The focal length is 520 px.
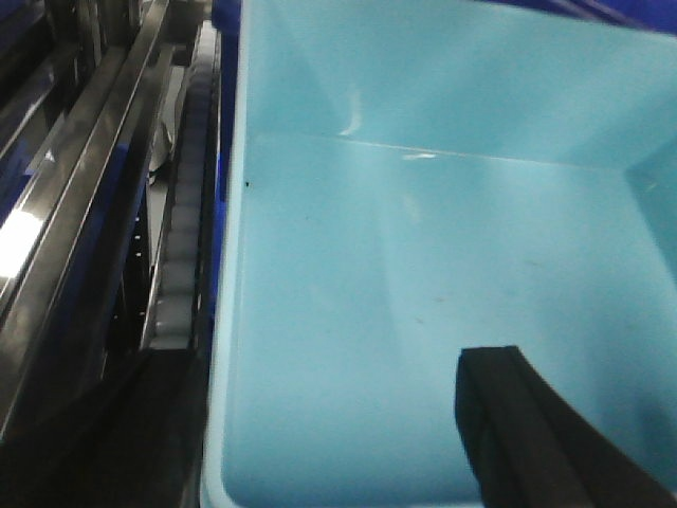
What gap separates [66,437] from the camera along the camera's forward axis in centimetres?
7.7

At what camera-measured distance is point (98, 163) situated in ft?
1.461

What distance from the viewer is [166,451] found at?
0.083 metres

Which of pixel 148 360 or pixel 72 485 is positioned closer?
pixel 72 485

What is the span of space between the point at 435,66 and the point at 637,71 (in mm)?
121

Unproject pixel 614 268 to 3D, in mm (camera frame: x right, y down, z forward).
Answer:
(188, 25, 346)

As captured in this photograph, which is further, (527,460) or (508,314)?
(508,314)

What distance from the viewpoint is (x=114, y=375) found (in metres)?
0.095

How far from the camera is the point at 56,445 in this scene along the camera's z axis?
0.075m

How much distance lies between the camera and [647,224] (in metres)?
0.375

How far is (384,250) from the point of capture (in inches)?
12.58

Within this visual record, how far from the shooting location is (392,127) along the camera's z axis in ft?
1.154

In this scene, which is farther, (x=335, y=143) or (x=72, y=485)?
(x=335, y=143)

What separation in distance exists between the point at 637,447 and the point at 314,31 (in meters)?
0.286

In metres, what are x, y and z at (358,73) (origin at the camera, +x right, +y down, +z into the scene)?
(0.019, -0.094, 0.315)

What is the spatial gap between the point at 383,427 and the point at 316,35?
0.211m

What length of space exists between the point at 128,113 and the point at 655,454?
0.502m

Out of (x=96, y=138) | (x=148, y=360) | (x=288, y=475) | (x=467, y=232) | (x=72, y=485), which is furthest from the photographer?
(x=96, y=138)

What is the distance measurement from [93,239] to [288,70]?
196 millimetres

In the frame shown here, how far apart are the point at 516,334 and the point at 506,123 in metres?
0.140

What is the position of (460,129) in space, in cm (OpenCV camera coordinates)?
(9.0, -6.8, 35.2)

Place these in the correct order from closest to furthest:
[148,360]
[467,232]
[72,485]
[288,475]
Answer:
1. [72,485]
2. [148,360]
3. [288,475]
4. [467,232]

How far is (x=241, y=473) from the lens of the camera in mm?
246
